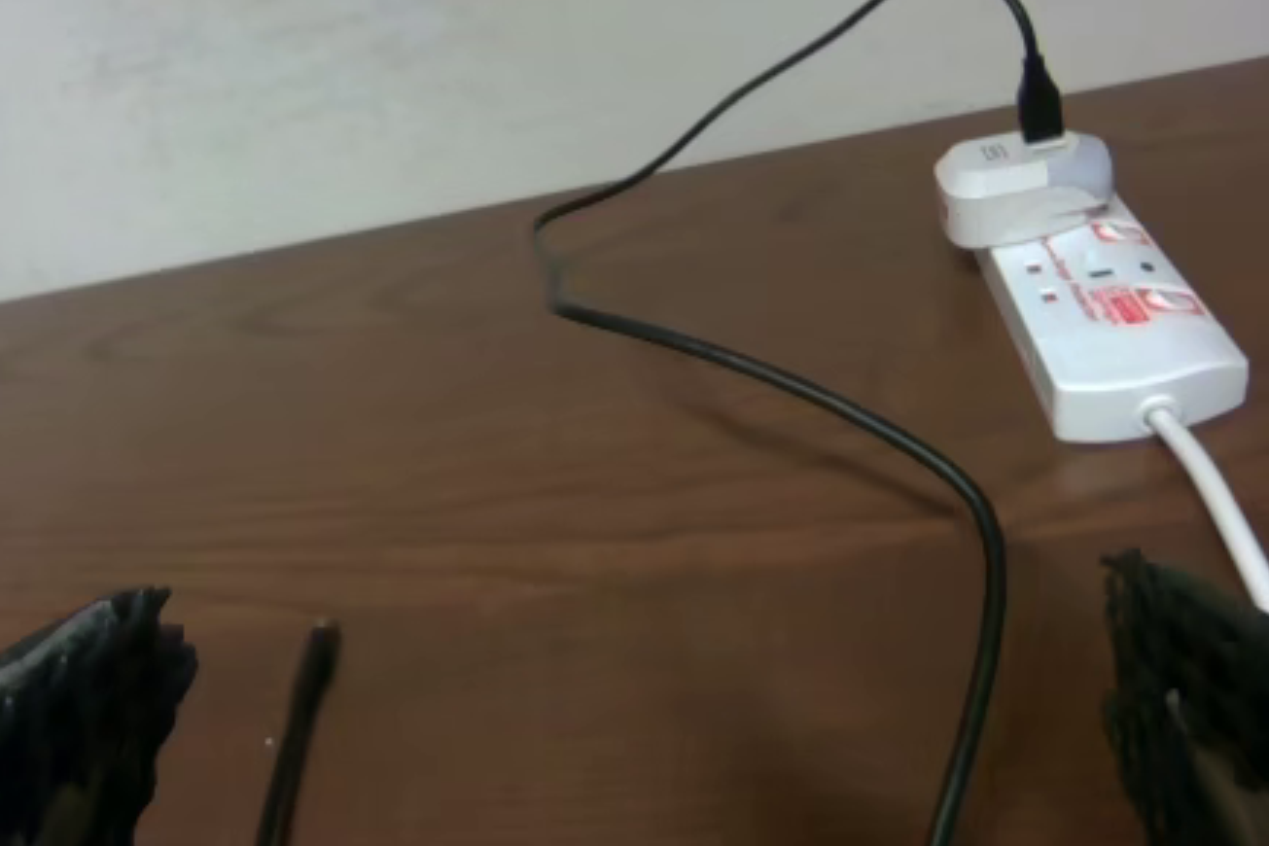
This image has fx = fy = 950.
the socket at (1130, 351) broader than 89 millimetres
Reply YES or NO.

NO.

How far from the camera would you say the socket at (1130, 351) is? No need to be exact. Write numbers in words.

Three hundred twenty-eight millimetres.

